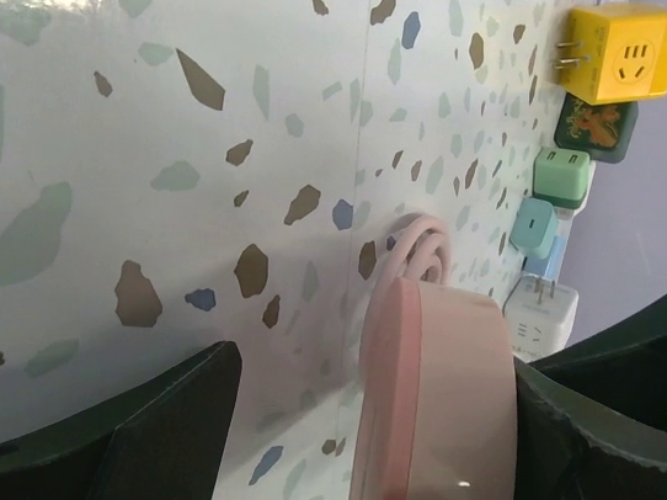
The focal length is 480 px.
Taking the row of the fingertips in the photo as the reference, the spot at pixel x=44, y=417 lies below it.
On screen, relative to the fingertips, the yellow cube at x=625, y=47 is higher.
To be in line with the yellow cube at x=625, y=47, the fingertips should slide 7.1 inches right.
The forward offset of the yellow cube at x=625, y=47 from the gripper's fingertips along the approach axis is 10.2 inches.
